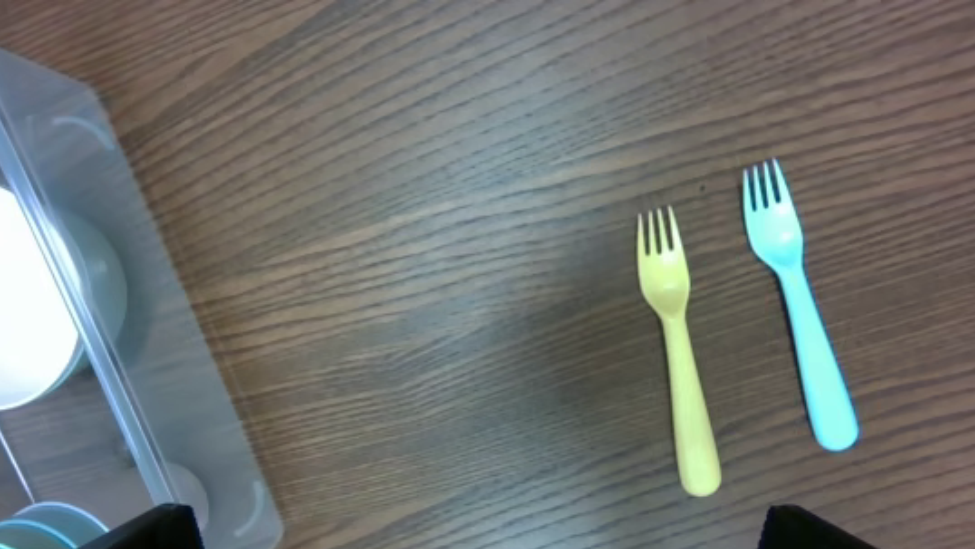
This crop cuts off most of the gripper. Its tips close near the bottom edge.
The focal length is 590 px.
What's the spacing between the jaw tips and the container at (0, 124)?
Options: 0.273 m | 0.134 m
0.273 m
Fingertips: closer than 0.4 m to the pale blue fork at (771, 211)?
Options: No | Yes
Yes
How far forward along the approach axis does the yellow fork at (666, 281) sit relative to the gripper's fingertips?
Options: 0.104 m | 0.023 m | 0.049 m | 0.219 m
0.219 m
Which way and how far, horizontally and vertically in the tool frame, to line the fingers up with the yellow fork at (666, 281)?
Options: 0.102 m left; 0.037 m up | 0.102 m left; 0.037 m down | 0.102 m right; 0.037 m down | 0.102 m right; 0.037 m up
0.102 m right; 0.037 m down
